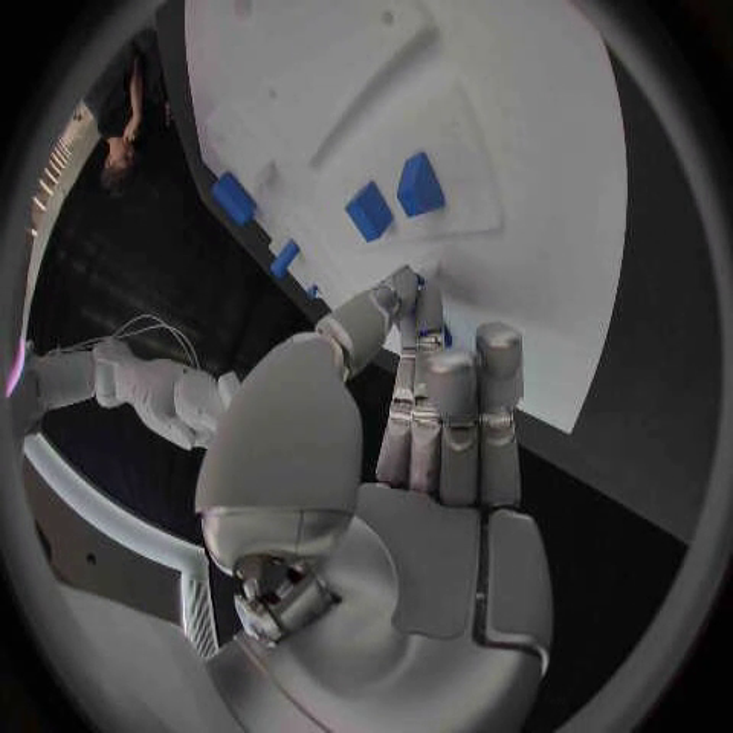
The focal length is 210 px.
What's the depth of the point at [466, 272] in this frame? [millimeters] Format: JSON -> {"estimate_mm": 108}
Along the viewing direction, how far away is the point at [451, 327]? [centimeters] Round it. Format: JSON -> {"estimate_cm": 16}
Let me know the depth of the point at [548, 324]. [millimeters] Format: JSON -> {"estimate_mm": 89}
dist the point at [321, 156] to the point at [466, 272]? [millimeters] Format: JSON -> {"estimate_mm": 106}
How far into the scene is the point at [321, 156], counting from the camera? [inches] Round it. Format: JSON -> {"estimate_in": 4}
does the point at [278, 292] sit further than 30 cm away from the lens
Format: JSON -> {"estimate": true}
